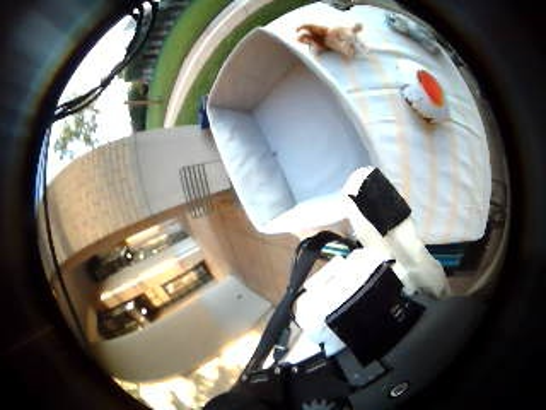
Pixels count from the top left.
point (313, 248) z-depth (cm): 19.5
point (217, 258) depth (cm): 416.9
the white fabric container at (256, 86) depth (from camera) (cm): 25.5
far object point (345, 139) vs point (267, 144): point (267, 144)
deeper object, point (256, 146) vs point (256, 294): point (256, 294)
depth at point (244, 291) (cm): 320.3
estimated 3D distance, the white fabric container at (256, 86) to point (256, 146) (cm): 16.0
